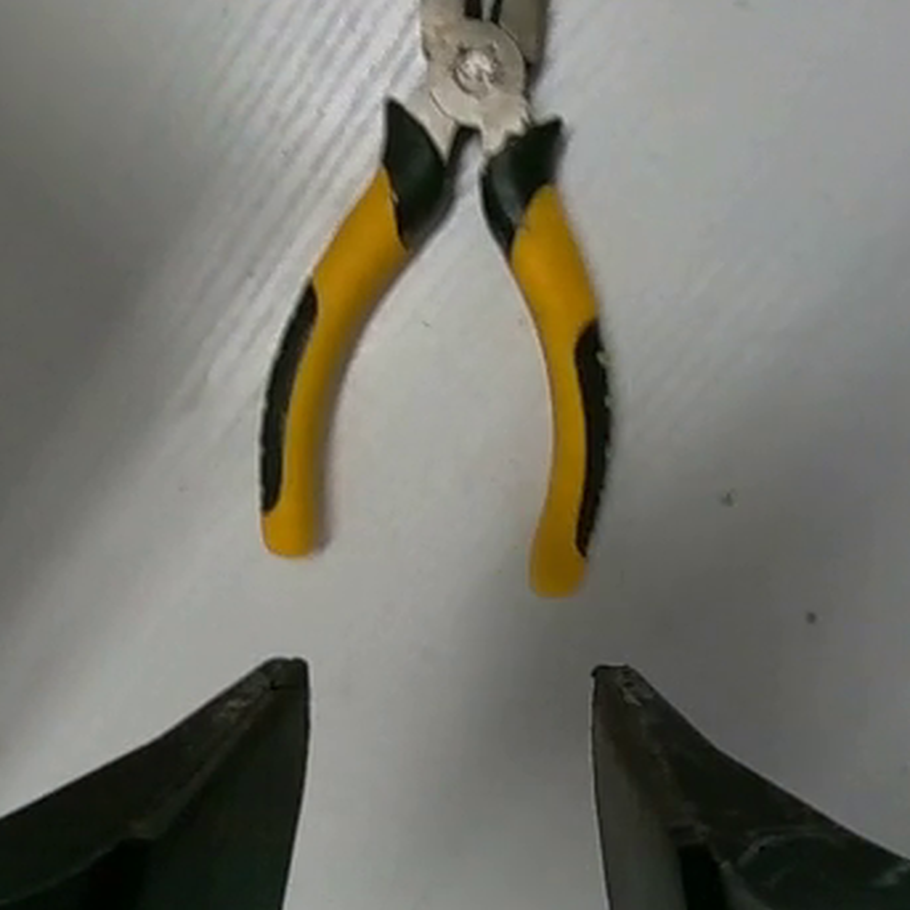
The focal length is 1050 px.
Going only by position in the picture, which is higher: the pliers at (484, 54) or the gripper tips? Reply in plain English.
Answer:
In the picture, the pliers at (484, 54) appears higher than the gripper tips.
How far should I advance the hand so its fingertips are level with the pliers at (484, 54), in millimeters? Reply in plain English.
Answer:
Ignoring sideways offset, the pliers at (484, 54) is ahead of the fingertips along the approach axis by 127 mm.
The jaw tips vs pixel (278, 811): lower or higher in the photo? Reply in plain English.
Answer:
In the photo, the jaw tips appear higher than pixel (278, 811).
